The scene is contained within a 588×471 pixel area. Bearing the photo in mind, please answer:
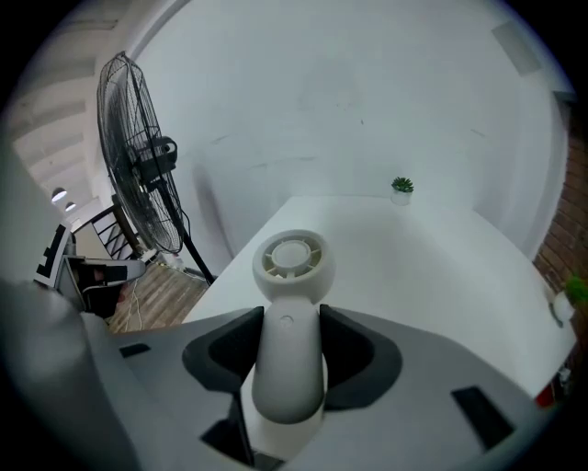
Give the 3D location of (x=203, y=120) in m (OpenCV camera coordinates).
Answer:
(-0.411, -0.537, 0.453)

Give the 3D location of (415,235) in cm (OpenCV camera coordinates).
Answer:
(26.7, -0.9, 24.8)

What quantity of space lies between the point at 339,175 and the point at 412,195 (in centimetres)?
28.7

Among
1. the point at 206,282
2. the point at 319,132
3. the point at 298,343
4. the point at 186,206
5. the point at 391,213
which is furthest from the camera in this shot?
the point at 206,282

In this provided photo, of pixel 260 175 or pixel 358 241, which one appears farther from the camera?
pixel 260 175

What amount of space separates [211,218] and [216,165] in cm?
31.9

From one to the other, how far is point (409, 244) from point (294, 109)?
0.525 meters

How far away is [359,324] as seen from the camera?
0.211ft

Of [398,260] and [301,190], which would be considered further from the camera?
[301,190]

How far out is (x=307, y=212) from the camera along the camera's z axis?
0.401m

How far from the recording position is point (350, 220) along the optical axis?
1.076 ft

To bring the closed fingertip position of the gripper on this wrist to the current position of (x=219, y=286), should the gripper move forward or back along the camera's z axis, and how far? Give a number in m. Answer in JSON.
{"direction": "forward", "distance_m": 0.092}

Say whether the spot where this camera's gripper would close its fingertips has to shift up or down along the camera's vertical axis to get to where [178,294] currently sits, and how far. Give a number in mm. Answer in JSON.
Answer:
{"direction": "down", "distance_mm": 472}

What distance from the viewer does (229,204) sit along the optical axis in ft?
2.167

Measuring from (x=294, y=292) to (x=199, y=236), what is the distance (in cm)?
103.7

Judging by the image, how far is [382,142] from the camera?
14.02 inches

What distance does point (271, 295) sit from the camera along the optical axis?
10.0cm

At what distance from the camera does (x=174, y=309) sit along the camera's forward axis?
2.952 ft

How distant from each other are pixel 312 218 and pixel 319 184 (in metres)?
0.208

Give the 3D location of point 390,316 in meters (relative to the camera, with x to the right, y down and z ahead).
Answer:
(0.109, 0.088, 0.127)

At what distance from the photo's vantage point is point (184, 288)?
1109 mm

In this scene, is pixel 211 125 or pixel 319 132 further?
pixel 211 125

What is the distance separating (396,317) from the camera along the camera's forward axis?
12.4 cm

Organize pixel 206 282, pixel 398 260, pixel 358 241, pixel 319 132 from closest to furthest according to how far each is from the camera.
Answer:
1. pixel 398 260
2. pixel 358 241
3. pixel 319 132
4. pixel 206 282

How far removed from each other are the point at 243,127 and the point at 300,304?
631 millimetres

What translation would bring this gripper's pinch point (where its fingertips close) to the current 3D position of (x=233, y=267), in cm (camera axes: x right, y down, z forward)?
(-9.9, -0.3, 12.6)

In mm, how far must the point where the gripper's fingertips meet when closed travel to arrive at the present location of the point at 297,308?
21
